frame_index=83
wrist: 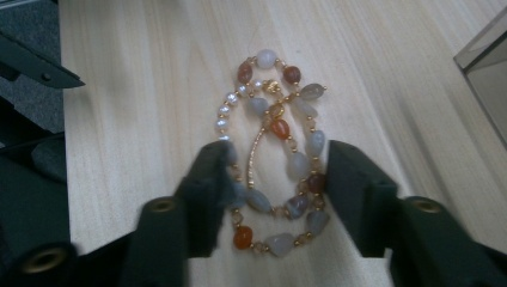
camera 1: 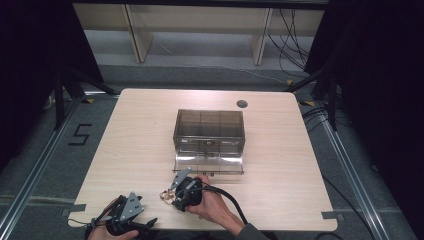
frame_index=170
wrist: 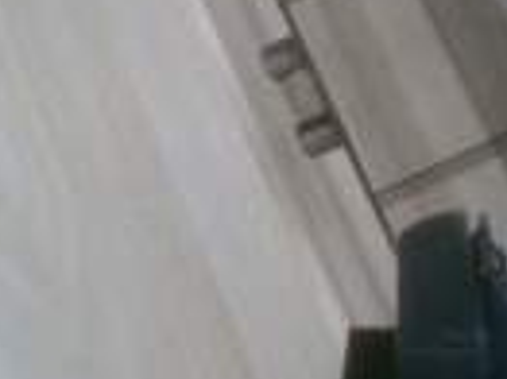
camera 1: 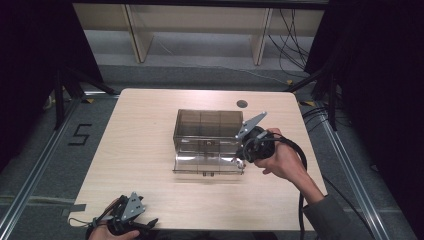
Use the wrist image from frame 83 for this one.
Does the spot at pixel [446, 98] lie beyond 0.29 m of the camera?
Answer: Nope.
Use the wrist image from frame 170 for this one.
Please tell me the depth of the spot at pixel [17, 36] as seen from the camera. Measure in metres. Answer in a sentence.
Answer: The range from the camera to the spot at pixel [17, 36] is 0.30 m.
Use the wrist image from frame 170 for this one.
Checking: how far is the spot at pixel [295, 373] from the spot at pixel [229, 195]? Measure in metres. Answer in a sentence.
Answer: A string stretched from the spot at pixel [295, 373] to the spot at pixel [229, 195] would measure 0.06 m.
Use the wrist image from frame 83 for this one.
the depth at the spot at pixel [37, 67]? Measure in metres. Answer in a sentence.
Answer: Judging by eye, the spot at pixel [37, 67] is 0.09 m from the camera.
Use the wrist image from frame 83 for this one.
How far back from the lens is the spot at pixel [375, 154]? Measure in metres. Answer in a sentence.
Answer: The range from the camera to the spot at pixel [375, 154] is 0.11 m.
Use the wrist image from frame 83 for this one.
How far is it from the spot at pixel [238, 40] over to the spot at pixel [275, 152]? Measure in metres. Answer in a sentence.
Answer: A straight line from the spot at pixel [238, 40] to the spot at pixel [275, 152] would be 0.06 m long.
